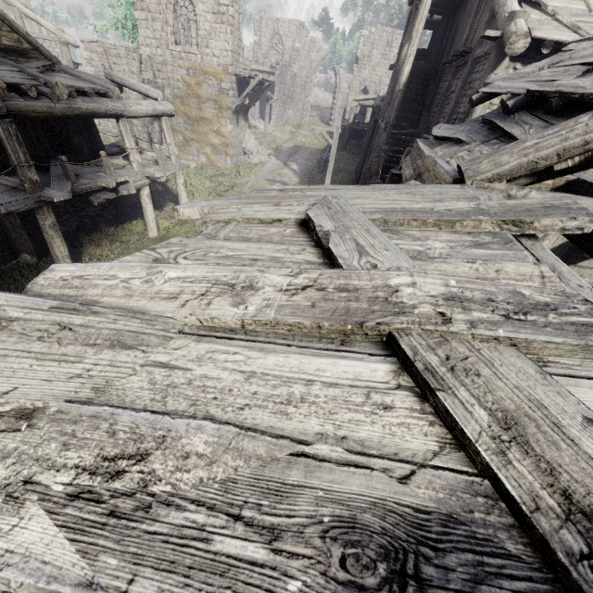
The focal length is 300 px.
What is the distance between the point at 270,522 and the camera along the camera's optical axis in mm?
832

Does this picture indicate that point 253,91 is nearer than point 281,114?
Yes

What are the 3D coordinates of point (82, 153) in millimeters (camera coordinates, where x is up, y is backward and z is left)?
(5673, -11750, 8464)

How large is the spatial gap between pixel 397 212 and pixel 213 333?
1974mm

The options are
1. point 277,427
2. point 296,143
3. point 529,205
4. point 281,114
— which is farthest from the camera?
point 281,114

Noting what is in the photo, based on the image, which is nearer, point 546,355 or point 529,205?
point 546,355

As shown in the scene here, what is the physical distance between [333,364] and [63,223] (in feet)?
46.6

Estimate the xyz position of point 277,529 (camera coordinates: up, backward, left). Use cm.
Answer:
(-64, -82, 5)

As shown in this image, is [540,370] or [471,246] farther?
[471,246]

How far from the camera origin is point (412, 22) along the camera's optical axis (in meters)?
14.1

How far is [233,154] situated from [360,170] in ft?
32.9

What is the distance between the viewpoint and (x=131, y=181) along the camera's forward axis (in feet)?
37.1

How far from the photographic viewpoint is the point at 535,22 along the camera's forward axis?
8.59 m

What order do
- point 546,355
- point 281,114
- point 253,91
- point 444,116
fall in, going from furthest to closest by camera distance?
point 281,114, point 253,91, point 444,116, point 546,355

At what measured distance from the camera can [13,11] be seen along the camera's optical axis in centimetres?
2172

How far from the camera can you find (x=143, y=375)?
1.30 m

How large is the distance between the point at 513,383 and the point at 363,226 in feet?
5.13

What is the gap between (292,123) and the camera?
1602 inches

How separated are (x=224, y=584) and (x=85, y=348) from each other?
107cm

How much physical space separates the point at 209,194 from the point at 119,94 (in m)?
8.01

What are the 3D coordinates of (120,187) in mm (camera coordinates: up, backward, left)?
(3979, -10836, 6417)

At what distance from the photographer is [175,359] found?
1.37 meters

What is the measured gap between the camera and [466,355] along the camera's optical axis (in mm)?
1213
